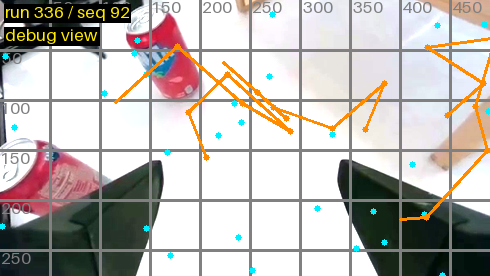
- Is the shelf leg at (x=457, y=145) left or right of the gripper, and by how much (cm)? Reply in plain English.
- Laterally, the shelf leg at (x=457, y=145) lies away from the gripper tips by 20.4 cm right.
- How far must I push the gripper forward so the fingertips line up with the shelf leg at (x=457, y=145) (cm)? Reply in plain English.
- Ignoring sideways offset, the shelf leg at (x=457, y=145) is ahead of the fingertips along the gripper's axis by 13.0 cm.
